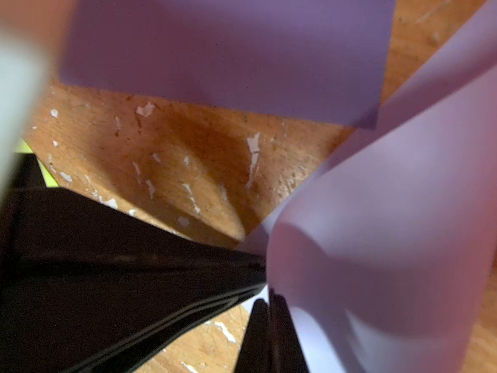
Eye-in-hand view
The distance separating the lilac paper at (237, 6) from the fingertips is 10 centimeters.
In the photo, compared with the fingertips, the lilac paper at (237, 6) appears higher.
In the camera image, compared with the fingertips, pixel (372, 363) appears lower.
